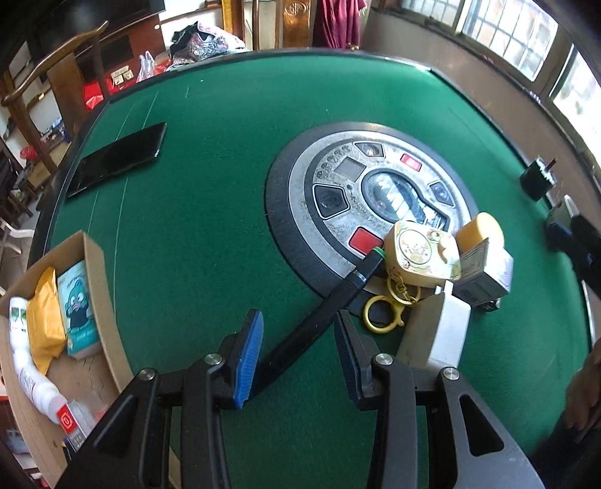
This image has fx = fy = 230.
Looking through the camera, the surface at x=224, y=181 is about 19.5 centimetres away.
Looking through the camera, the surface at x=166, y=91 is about 27.9 centimetres away.
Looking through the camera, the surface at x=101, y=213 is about 17.6 centimetres away.
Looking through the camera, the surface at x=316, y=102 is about 25.8 centimetres away.
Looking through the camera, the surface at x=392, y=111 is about 26.6 centimetres away.
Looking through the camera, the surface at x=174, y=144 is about 21.6 centimetres away.
